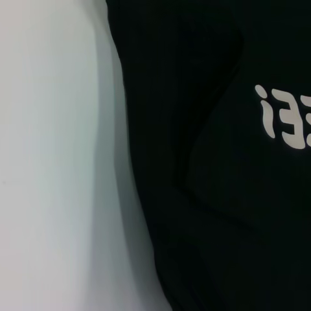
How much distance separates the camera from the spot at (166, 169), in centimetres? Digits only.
22.9
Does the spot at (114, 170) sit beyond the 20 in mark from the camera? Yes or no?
No
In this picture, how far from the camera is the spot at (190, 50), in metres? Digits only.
0.256
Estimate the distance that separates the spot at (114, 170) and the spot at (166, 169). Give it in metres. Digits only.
0.030
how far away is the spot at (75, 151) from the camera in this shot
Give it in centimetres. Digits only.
21.2
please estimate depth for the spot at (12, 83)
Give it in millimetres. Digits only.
203
